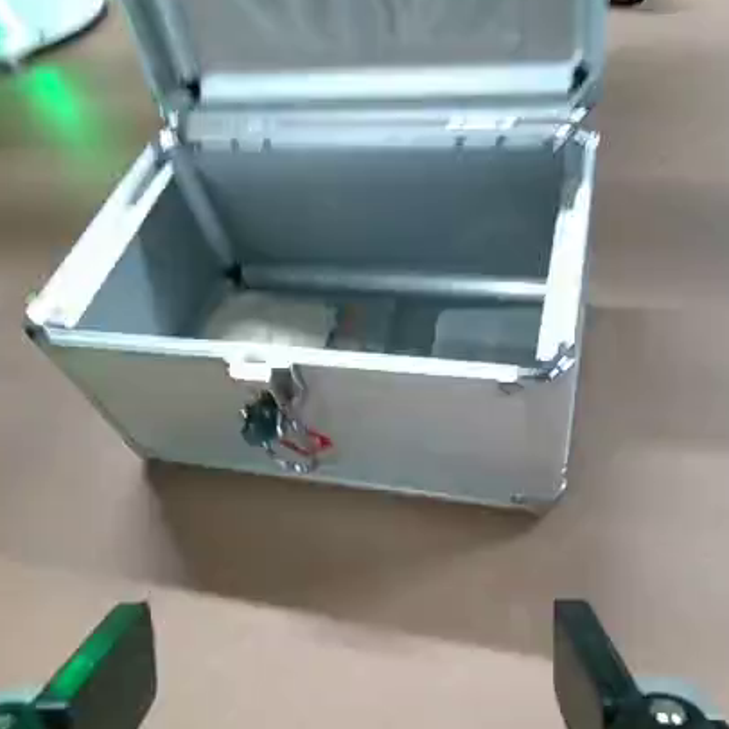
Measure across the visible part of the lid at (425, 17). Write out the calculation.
Physical size ≈ 25.0 cm
Edge pixels: (130, 17), (604, 17)
Size in the image = 604 - 130 = 474 px
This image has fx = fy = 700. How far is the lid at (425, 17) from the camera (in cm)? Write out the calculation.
Distance from the camera = focal length · physical size / size in the image = 700 · 25.0 / 474 = 36.9 cm
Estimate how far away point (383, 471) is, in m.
0.346
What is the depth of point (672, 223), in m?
0.457
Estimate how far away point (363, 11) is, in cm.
36.3
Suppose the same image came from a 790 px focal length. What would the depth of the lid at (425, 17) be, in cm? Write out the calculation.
Distance from the camera = focal length · physical size / size in the image = 790 · 25.0 / 474 = 41.7 cm
